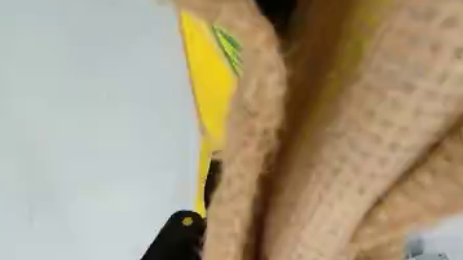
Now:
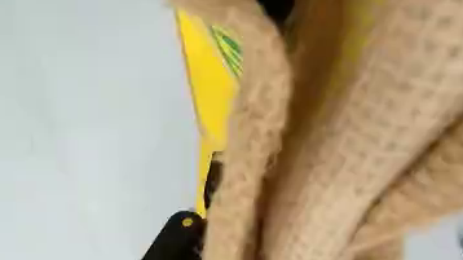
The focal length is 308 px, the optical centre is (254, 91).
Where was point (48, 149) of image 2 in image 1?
[49, 221]
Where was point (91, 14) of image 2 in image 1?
[80, 65]
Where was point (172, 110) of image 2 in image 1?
[183, 164]
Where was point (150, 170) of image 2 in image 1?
hidden
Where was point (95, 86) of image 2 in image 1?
[92, 145]
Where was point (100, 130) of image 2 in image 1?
[103, 194]
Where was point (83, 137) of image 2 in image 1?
[86, 205]
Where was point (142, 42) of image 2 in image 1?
[140, 89]
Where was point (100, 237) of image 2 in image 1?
out of view
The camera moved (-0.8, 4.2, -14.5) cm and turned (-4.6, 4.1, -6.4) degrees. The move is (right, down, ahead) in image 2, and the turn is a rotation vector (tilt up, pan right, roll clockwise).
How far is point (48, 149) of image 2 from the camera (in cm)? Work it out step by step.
Match in image 1: (49, 221)
Lens distortion: small
With the camera's turn undone = (49, 221) rotated by (4.6, -4.1, 6.4) degrees = (9, 174)
Shift in x = 9 - 48 = -39 px
Pixels from centre = 9 - 254 = -245 px
Depth = (focal length * move right - pixels from centre * move ahead) / shift = (308 * (-0.8) - (-245) * (-14.5)) / (-39) = (-246.4 - 3552.5) / (-39) = -3798.9 / (-39) = 97.4 cm
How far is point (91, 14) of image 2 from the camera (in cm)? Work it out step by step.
Match in image 1: (80, 65)
Lens distortion: small
With the camera's turn undone = (80, 65) rotated by (4.6, -4.1, 6.4) degrees = (53, 16)
Shift in x = 53 - 91 = -38 px
Pixels from centre = 53 - 254 = -201 px
Depth = (focal length * move right - pixels from centre * move ahead) / shift = (308 * (-0.8) - (-201) * (-14.5)) / (-38) = (-246.4 - 2914.5) / (-38) = -3160.9 / (-38) = 83.2 cm
